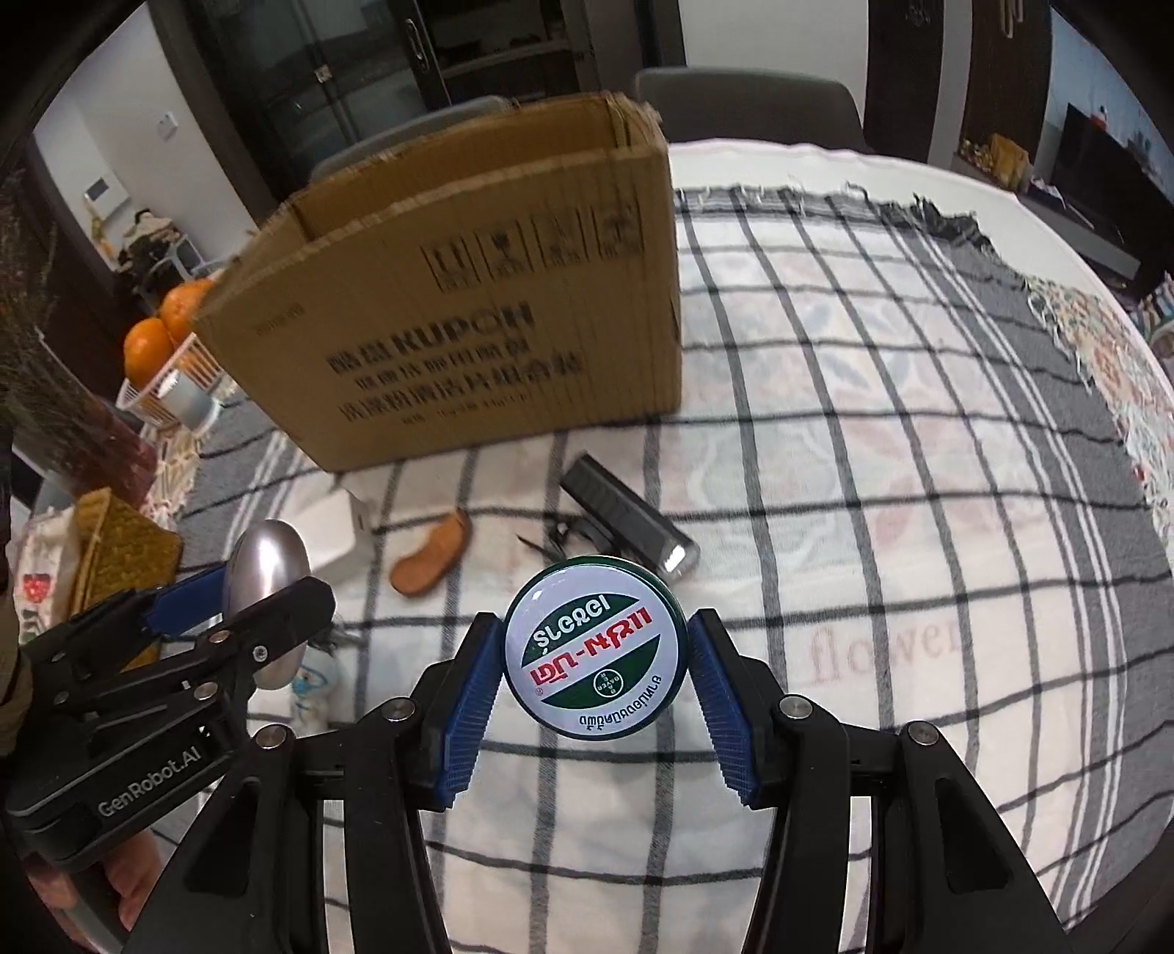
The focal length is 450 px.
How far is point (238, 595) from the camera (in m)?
0.117
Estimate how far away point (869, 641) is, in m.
0.176
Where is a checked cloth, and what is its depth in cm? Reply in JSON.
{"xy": [902, 485], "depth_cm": 20.6}
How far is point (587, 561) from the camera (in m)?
0.111
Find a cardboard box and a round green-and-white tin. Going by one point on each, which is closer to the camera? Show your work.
Cardboard box: pixel (478, 282), depth ≈ 15.7 cm
Round green-and-white tin: pixel (596, 641), depth ≈ 10.7 cm
Comparison: 10.7 < 15.7
Closer: round green-and-white tin
